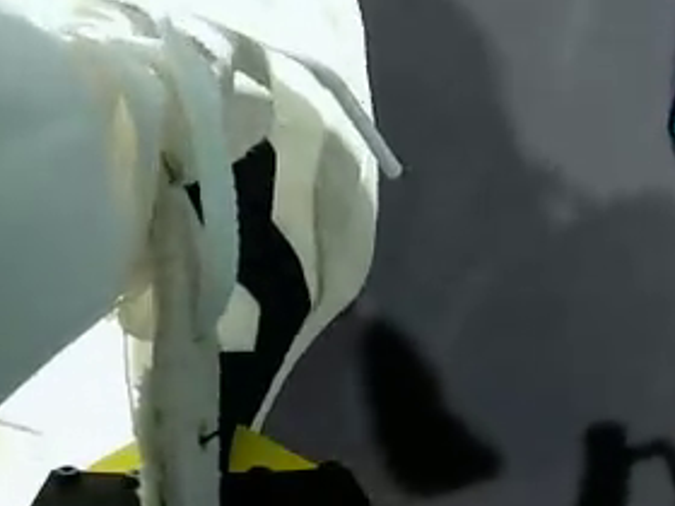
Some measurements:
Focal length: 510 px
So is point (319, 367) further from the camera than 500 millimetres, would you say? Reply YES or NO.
NO.
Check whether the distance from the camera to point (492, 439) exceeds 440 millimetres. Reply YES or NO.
NO.
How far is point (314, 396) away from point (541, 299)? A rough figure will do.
Around 110 millimetres.
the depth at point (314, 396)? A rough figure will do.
Around 210 millimetres.
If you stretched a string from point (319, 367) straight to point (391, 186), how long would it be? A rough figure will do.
Around 79 millimetres.
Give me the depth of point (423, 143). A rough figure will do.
Around 208 millimetres.
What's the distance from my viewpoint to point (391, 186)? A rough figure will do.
Around 207 millimetres.
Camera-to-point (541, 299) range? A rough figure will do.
Around 222 millimetres.
